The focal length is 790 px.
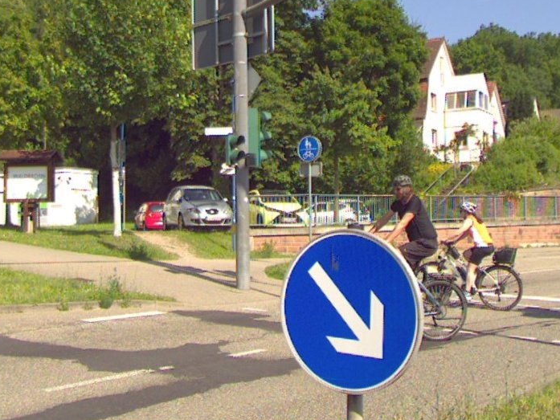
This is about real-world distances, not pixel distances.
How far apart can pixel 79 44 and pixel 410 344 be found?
14810 mm

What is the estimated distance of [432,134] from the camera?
2229 inches

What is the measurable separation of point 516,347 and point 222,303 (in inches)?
209

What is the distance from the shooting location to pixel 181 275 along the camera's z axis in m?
15.9

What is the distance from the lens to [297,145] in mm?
19707

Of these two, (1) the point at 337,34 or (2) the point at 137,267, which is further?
(1) the point at 337,34

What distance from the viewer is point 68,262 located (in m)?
17.0

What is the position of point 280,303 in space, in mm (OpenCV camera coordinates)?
(-8, 365, 3260)

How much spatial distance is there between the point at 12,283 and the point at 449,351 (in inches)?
296

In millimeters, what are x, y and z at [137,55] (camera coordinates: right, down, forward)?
(-3870, -4025, 21026)

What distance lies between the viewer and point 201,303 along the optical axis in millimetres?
12629

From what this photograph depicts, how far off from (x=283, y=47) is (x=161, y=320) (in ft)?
128

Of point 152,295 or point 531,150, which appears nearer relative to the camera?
point 152,295

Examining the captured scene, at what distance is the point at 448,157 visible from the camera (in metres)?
48.9

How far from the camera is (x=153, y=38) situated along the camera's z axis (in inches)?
901

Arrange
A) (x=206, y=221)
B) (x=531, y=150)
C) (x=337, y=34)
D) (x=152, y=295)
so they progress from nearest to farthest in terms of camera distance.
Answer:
(x=152, y=295) → (x=206, y=221) → (x=337, y=34) → (x=531, y=150)

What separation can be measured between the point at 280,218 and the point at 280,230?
413mm

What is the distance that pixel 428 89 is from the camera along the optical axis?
5656 centimetres

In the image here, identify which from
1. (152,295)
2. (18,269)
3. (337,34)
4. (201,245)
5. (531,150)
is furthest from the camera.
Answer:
(531,150)

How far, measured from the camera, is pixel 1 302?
1126cm

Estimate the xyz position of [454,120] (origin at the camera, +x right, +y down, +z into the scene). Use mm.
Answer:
(12029, -6016, 57347)

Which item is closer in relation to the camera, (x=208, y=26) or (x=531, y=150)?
(x=208, y=26)

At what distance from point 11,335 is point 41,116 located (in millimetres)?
18468
